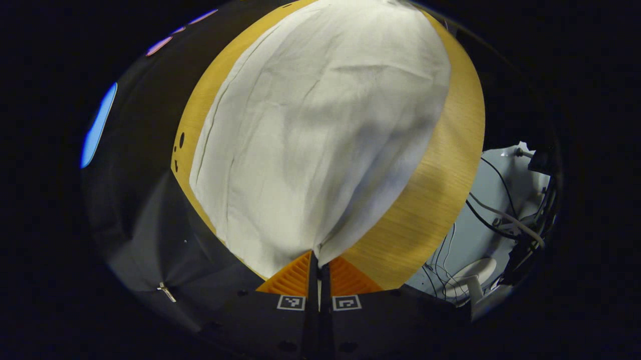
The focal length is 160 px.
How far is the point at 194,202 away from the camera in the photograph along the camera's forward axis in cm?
29.7

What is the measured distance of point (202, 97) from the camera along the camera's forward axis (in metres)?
0.302

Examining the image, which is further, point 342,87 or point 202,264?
point 202,264

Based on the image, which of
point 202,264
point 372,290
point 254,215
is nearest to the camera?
point 372,290

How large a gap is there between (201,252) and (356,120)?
65.0cm

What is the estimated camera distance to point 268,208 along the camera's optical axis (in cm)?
16.7

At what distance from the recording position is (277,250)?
0.167 meters

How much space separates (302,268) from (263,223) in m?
0.083

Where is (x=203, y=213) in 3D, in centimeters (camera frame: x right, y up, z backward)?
(-25.7, -7.5, -27.5)

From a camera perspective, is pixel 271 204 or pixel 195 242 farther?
pixel 195 242

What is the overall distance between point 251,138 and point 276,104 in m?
0.054

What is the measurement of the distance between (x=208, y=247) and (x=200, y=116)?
504 millimetres

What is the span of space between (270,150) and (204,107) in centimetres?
33.2

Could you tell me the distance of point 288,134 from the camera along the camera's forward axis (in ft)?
0.472

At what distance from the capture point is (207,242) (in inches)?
17.83

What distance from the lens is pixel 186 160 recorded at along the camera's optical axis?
0.328 meters

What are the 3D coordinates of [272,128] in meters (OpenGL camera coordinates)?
(-0.051, 0.066, -0.154)

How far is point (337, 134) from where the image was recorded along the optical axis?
11.9 centimetres

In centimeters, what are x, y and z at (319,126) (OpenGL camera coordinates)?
(-0.2, 5.4, -12.6)

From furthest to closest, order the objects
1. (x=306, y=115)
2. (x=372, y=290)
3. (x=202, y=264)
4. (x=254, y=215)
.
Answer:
(x=202, y=264), (x=254, y=215), (x=306, y=115), (x=372, y=290)

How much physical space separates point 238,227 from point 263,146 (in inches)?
5.24

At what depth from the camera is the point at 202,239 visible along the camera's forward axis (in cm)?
44.4
